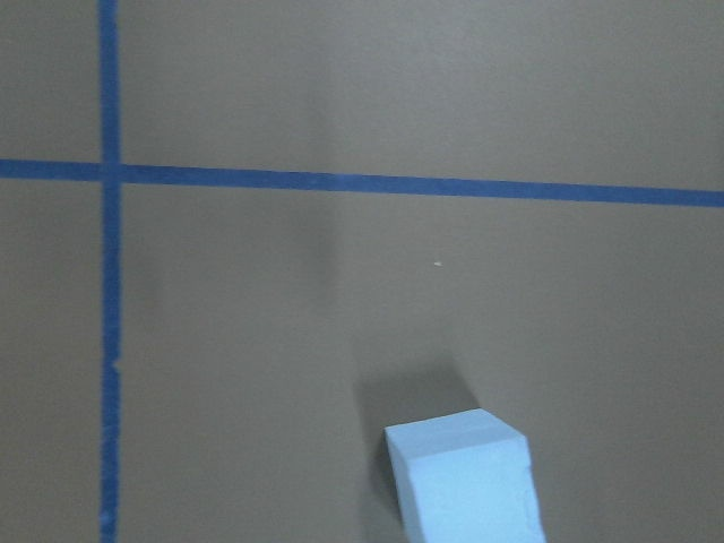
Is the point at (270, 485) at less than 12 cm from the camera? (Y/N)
N
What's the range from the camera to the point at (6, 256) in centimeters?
27.5
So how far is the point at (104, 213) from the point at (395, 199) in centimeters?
15.9
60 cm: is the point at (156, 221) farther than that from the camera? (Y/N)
N
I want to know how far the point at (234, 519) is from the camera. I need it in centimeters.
29.0
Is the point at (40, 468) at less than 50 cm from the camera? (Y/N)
Y
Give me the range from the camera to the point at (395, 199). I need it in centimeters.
30.2
